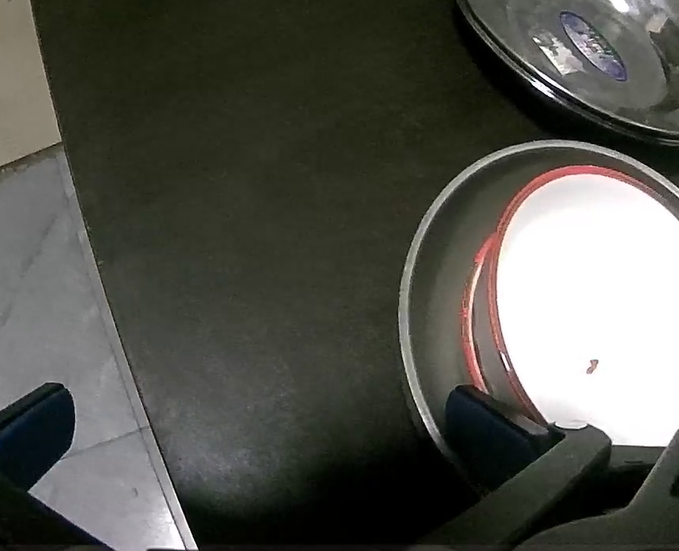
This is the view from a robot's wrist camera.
<question>How far into the scene is the spot at pixel x=7, y=500, counting from the camera?</question>
<answer>About 6.9 centimeters from the camera.</answer>
<question>What is the distance between the camera and the spot at pixel x=66, y=298?</question>
<answer>Estimated at 94.3 centimeters.</answer>
<question>Who is nearer to the camera, the spot at pixel x=641, y=256 or the spot at pixel x=406, y=442?</question>
<answer>It looks like the spot at pixel x=641, y=256 is nearer.</answer>
<question>Range to the spot at pixel x=330, y=334?</question>
<answer>About 19.9 centimeters.</answer>
<question>Estimate depth: the spot at pixel x=116, y=415.</question>
<answer>87.6 centimeters from the camera.</answer>
<question>Along the viewing direction, how far away is the spot at pixel x=585, y=265?</question>
<answer>Close to 16.1 centimeters.</answer>
<question>Measure the spot at pixel x=330, y=334 to the spot at pixel x=7, y=500, straight line.</question>
<answer>13.8 centimeters</answer>
